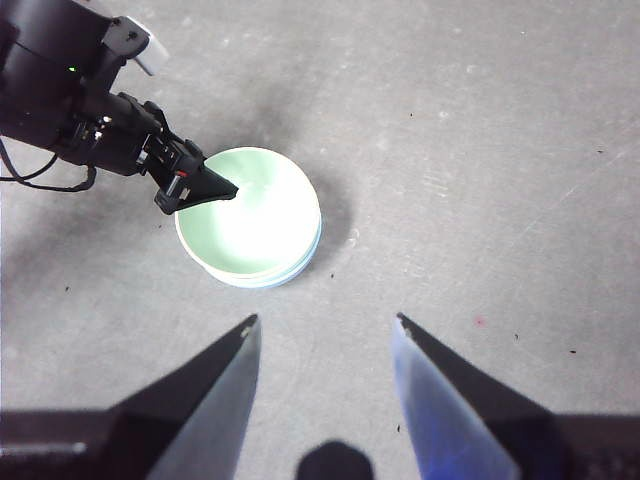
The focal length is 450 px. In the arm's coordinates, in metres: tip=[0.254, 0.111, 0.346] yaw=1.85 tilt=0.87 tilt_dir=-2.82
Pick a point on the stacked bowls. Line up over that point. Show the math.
Stacked bowls: pixel (255, 210)
Going straight down, the gripper lands at: (341, 435)
Error right in the picture ≈ -0.093 m
Error up in the picture ≈ 0.225 m
Picture right, in the arm's axes = (cos(yaw), sin(yaw)) = (cos(1.85), sin(1.85)) = (-0.276, 0.961)
Picture up, in the arm's axes = (-sin(yaw), cos(yaw)) = (-0.961, -0.276)
Move = error right · picture right + error up · picture up = -0.093 · (-0.276, 0.961) + 0.225 · (-0.961, -0.276) = (-0.191, -0.151) m
New position = tip + move = (0.254, 0.111) + (-0.191, -0.151) = (0.063, -0.040) m
Distance to move = √((-0.191)² + (-0.151)²) = 0.243 m
Already lined up (within 0.02 m)? 0.243 ≥ 0.02, so no
